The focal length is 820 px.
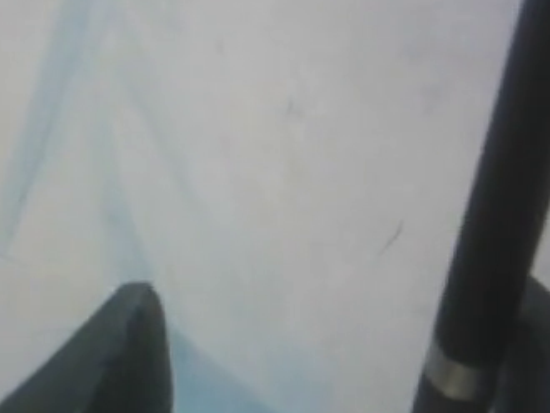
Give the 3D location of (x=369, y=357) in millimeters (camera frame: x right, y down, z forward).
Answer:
(18, 29, 164)

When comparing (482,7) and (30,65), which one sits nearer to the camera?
(482,7)

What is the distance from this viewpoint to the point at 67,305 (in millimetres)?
235

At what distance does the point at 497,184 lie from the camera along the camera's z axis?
9.1 cm

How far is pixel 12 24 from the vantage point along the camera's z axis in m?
0.216

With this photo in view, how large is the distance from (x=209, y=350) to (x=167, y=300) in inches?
0.64

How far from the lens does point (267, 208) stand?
171 millimetres

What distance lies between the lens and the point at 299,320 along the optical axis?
17.4 centimetres

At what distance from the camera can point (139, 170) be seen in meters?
0.197

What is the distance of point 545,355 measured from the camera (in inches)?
3.88

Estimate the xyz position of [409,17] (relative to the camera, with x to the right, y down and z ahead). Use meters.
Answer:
(0.023, -0.032, 0.135)

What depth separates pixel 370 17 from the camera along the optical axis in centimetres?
14.0

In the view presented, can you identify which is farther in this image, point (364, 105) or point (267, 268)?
point (267, 268)

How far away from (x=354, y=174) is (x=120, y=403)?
6.4cm

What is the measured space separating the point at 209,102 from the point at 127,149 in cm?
3.3

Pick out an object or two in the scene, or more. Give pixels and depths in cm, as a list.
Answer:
- brush [510,190]: 9.1 cm

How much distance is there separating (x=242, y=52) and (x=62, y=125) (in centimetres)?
7.0

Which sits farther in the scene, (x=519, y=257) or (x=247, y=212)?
(x=247, y=212)
